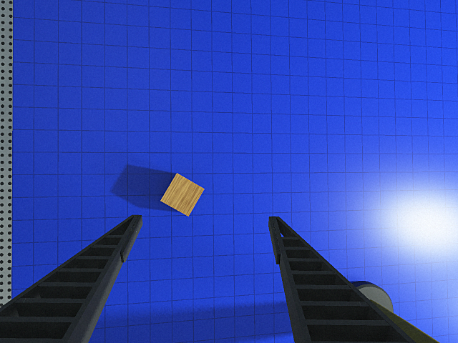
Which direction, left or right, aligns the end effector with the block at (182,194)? Left.
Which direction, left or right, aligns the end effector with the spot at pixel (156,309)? Left.
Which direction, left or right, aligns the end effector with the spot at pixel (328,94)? Right.
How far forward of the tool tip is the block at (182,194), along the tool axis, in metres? Roughly 0.250m.
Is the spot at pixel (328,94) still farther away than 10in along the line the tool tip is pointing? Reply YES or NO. YES.
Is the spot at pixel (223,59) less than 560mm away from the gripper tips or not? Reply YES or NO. YES.
